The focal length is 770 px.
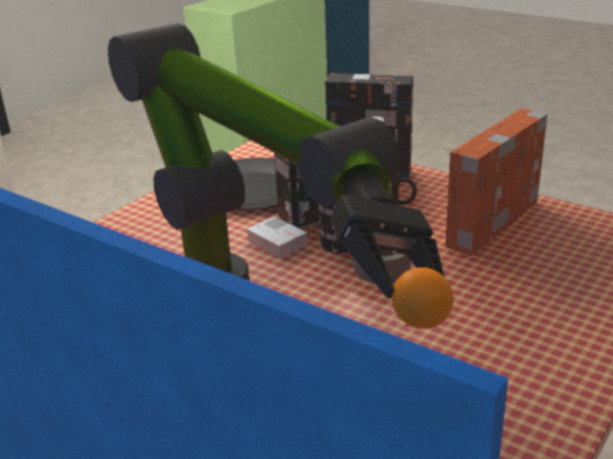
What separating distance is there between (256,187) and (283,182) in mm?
208

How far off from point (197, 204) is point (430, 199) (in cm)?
58.4

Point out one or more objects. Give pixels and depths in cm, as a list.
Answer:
- box (494, 180): 138.3 cm

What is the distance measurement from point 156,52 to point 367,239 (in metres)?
0.486

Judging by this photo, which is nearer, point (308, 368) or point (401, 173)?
point (308, 368)

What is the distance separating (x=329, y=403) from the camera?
60.4 centimetres

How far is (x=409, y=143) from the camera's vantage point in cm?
165.9

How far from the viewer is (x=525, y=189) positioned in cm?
150.5

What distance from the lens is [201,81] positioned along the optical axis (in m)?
1.169

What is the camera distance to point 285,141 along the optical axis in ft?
3.673

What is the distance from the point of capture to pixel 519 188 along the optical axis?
148.2cm

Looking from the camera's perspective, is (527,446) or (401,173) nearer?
(527,446)

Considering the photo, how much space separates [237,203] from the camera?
4.151 ft

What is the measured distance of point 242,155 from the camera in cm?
185.5

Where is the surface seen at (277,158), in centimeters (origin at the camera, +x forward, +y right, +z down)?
(148.3, -5.5, -13.6)

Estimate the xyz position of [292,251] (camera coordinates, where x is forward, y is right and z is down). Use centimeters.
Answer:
(144.3, -2.5, 4.1)

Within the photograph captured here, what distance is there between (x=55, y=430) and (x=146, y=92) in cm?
53.0
